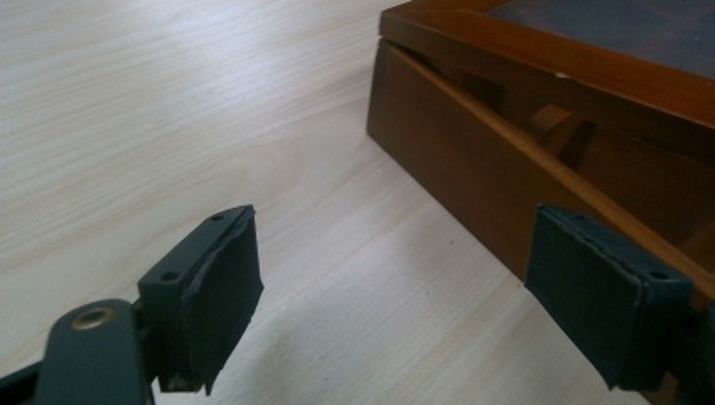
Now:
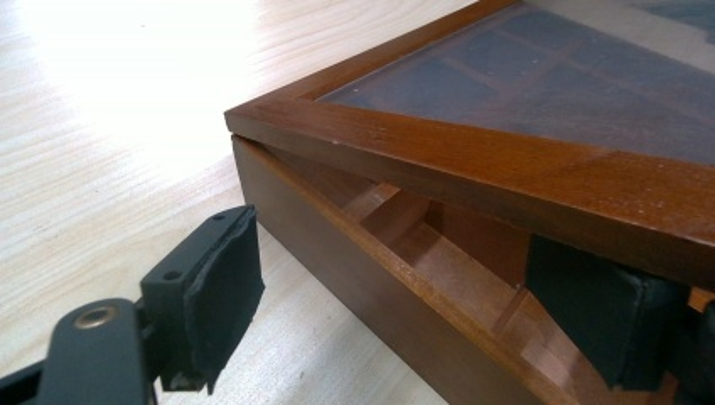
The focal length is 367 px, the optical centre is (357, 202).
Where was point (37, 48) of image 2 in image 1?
out of view
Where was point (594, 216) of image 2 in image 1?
on the gripper
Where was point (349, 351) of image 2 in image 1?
[475, 278]
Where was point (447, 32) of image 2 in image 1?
out of view
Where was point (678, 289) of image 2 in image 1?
on the gripper
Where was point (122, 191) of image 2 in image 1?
[236, 95]
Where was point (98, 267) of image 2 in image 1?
[219, 165]
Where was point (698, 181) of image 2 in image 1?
out of view
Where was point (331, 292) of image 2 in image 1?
[452, 218]
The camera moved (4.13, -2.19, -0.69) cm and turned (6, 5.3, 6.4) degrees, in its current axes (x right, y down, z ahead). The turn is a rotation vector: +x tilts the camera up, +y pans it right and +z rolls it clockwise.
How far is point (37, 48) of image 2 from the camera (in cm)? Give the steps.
Match in image 1: out of view, so can't triangulate
Estimated depth: about 28.0 cm
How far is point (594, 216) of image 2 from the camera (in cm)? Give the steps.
Match in image 1: it moves with the camera, so can't triangulate
Estimated depth: about 6.2 cm
